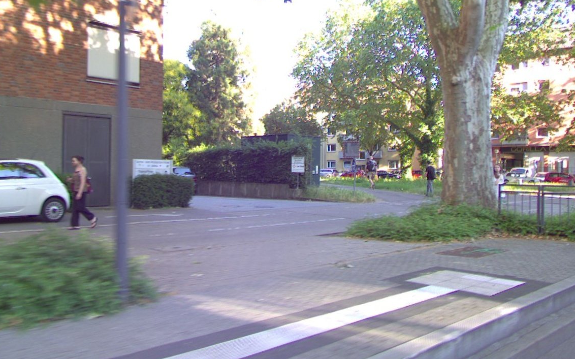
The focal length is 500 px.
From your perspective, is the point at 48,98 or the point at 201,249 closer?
the point at 201,249

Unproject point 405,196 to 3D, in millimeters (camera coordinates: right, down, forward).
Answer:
(5476, 745, 24658)

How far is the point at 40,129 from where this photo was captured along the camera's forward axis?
49.1 ft

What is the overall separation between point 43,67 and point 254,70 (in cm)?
3163

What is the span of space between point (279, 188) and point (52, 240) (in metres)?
19.6

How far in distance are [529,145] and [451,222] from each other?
64.0 m

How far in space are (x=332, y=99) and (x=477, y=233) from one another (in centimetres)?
5155

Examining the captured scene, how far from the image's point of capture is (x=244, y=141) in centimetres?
2671

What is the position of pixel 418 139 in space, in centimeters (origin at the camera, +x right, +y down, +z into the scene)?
(1289, -386, 5200)

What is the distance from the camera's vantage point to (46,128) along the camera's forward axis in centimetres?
1511

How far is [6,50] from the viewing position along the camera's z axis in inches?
557

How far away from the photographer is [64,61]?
15.5m

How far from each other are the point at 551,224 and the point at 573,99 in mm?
57084

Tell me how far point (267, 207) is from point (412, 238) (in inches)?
334

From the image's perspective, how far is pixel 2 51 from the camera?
46.2ft

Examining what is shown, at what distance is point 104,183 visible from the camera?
16.6 metres

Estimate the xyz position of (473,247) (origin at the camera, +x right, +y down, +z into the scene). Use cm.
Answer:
(283, 100, 816)

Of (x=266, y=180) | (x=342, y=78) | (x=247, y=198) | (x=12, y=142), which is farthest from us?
(x=342, y=78)

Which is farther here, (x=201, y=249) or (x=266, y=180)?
(x=266, y=180)

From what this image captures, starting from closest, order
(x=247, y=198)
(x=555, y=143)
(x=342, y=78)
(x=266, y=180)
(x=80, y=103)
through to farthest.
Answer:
(x=80, y=103), (x=247, y=198), (x=266, y=180), (x=342, y=78), (x=555, y=143)

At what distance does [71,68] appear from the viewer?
1563 centimetres

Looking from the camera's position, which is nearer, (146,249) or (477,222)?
(146,249)

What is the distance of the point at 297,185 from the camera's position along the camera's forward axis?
23747mm
